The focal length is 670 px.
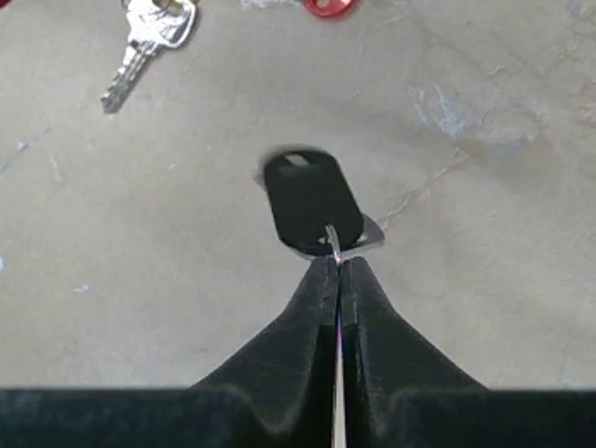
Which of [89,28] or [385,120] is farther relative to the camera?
[89,28]

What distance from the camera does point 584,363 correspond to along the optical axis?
22.5cm

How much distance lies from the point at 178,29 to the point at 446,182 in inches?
4.57

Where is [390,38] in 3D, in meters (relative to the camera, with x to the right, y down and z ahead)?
(0.034, -0.067, 0.240)

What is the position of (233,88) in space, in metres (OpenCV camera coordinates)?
(-0.024, -0.051, 0.253)

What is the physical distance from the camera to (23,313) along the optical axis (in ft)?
0.887

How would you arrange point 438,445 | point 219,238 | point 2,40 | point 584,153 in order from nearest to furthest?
point 438,445 < point 584,153 < point 219,238 < point 2,40

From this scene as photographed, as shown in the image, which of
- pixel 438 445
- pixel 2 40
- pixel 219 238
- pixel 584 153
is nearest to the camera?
pixel 438 445

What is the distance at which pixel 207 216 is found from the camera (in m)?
0.254

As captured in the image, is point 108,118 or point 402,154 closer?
point 402,154

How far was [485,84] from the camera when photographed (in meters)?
0.233

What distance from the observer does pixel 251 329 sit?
250 mm

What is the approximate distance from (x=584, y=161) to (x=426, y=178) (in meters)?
0.055

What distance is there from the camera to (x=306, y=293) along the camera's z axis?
4.69 inches

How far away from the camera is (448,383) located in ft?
0.257

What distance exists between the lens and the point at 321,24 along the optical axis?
0.246 metres

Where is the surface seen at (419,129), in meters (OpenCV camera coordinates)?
(0.044, -0.034, 0.238)

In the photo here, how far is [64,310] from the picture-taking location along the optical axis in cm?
26.7

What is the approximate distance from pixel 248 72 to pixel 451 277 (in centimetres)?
10.6

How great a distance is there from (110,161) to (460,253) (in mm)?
137

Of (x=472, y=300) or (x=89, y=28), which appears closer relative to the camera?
(x=472, y=300)

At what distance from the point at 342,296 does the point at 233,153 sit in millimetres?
145

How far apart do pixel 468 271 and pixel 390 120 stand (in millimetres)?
60
